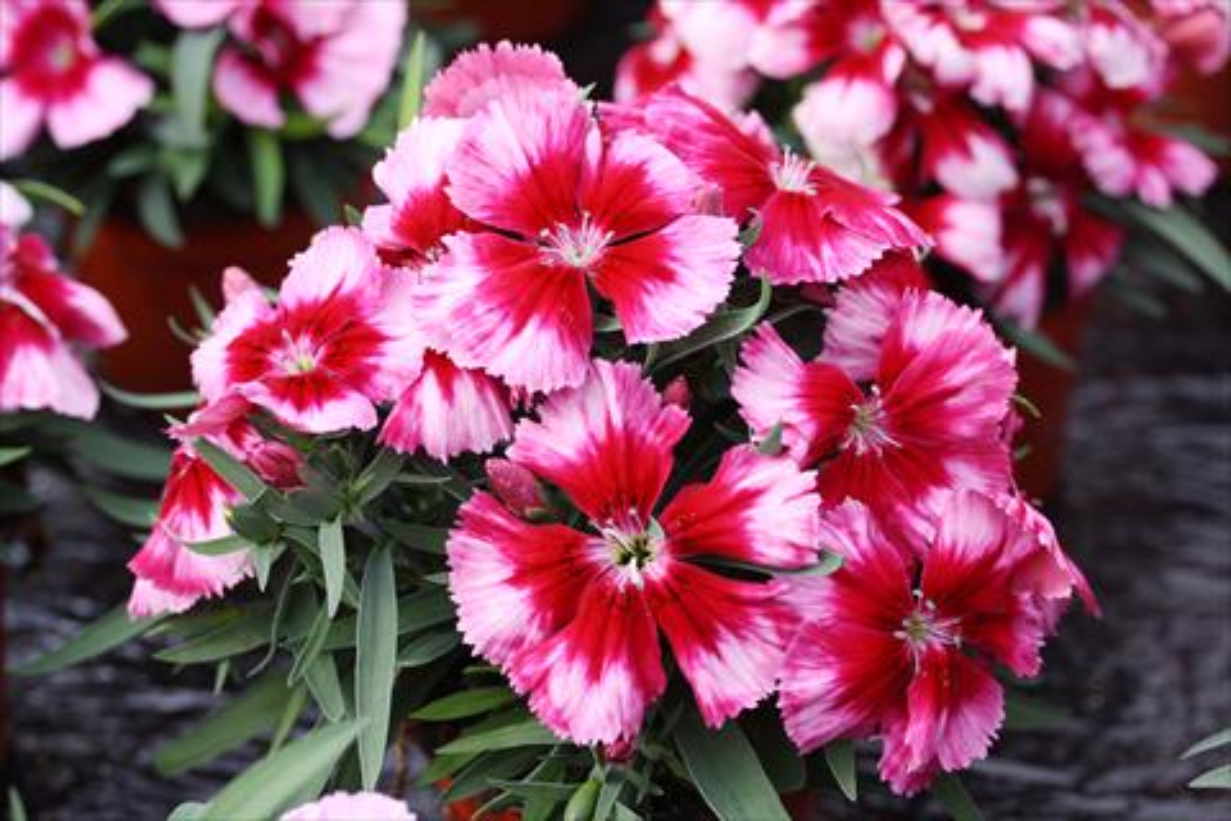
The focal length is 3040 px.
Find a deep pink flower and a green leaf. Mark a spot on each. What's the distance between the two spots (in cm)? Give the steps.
Deep pink flower: at (629, 565), depth ≈ 33.2 cm
Green leaf: at (375, 663), depth ≈ 34.5 cm
Gap across the image ≈ 3.1 cm
Depth gap = 34.5 − 33.2 = 1.3 cm
Total distance = √(gap across the image² + depth gap²) = √(3.1² + 1.3²) = 3.4 cm
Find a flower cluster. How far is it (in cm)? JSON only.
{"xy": [639, 422], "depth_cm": 33.4}
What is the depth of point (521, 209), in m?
0.345
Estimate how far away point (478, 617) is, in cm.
32.9
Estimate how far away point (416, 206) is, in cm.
35.5
